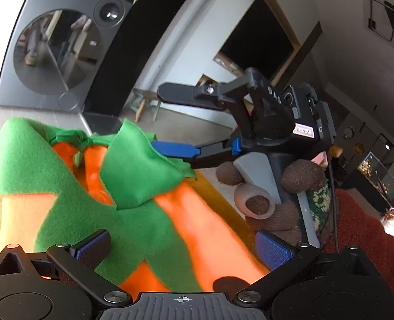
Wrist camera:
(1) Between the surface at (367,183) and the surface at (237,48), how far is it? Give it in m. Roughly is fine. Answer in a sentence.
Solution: The surface at (237,48) and the surface at (367,183) are 2.7 meters apart.
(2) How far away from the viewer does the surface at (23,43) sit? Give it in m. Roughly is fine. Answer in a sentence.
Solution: The surface at (23,43) has a depth from the camera of 0.8 meters.
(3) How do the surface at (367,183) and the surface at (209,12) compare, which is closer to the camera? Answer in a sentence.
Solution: Between the surface at (209,12) and the surface at (367,183), the nearer to the camera turns out to be the surface at (209,12).
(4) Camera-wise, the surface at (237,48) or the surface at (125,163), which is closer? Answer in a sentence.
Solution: From the camera's viewpoint, the closer of the surface at (237,48) and the surface at (125,163) is the surface at (125,163).
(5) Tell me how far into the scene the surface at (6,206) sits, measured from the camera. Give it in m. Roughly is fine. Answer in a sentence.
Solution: The distance from the camera to the surface at (6,206) is 0.1 meters.
